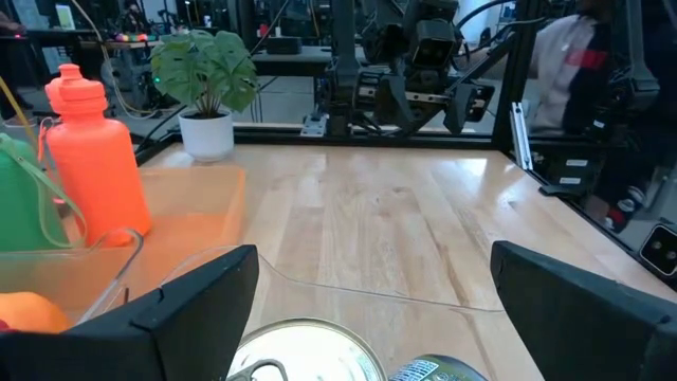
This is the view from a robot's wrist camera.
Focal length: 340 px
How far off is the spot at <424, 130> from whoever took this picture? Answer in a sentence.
It's about 800 millimeters away.
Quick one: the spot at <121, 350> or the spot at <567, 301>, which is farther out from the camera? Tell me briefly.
Probably the spot at <567, 301>.
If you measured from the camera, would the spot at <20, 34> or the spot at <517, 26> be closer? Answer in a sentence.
The spot at <517, 26> is closer.
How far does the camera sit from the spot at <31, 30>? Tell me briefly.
Around 3412 millimeters.
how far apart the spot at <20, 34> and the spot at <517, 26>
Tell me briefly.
Looks like 4634 millimeters.
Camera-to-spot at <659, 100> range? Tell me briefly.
683 millimeters, roughly.
